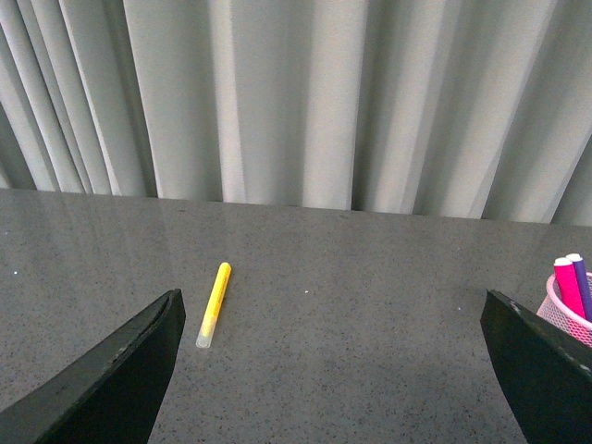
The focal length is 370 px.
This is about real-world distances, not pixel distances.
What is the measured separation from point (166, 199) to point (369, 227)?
0.37 m

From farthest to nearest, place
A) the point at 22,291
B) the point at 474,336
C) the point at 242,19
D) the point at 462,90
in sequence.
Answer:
the point at 462,90 > the point at 242,19 > the point at 22,291 > the point at 474,336

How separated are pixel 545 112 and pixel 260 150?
47.2 cm

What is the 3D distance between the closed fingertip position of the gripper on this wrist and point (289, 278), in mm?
400

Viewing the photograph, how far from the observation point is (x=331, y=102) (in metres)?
0.57

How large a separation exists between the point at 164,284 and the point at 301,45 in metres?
0.40

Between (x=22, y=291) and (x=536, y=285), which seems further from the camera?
(x=536, y=285)

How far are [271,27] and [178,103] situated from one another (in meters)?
0.19

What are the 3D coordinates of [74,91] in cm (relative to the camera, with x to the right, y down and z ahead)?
(-33.8, -20.8, 55.8)

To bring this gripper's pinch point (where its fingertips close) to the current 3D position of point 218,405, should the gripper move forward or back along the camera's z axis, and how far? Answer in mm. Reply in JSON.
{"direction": "forward", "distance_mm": 237}

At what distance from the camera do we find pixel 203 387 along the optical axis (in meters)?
0.35

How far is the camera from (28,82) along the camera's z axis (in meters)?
0.56

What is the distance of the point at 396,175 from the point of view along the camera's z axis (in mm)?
629

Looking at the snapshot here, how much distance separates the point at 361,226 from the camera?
0.63m

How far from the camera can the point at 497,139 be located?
58.1 centimetres

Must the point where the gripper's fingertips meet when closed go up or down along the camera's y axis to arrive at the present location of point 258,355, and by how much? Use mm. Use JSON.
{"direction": "down", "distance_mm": 113}

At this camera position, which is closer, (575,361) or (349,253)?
(575,361)

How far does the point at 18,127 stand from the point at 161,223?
0.29m

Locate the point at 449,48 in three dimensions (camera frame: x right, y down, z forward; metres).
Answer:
(0.222, -0.260, 0.531)

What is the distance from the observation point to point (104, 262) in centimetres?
51.6

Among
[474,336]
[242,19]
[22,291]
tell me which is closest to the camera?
[474,336]

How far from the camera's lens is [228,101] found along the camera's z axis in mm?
570

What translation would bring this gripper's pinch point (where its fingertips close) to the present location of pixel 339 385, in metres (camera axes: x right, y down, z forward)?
(0.033, 0.134, 0.260)

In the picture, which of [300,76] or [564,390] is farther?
[300,76]

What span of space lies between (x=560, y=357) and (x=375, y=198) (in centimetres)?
61.1

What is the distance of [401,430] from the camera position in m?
0.33

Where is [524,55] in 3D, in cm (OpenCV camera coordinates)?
(32.0, -23.9, 51.1)
